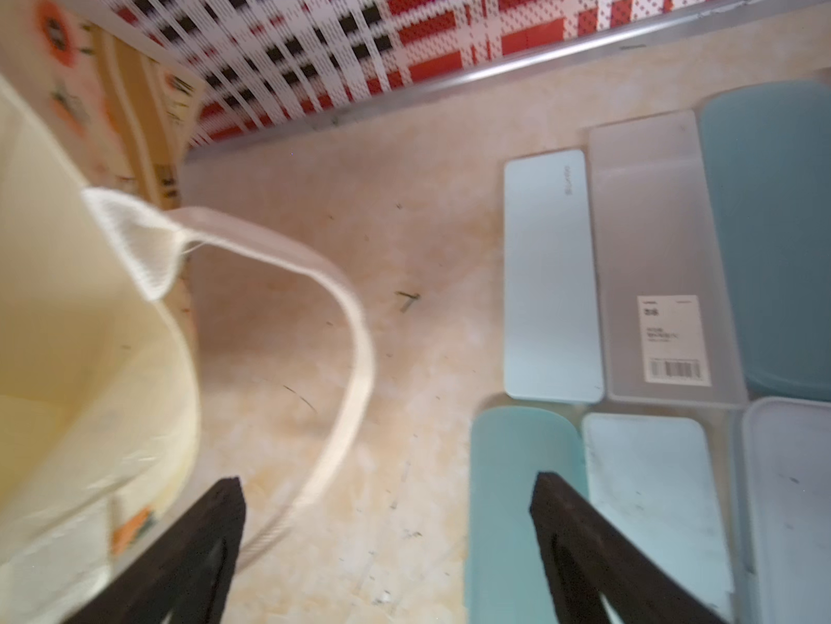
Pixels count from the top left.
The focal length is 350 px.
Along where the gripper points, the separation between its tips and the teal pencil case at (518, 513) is 9.8 cm.
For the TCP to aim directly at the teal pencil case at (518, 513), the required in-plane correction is 9.3 cm to the right and 14.2 cm down.
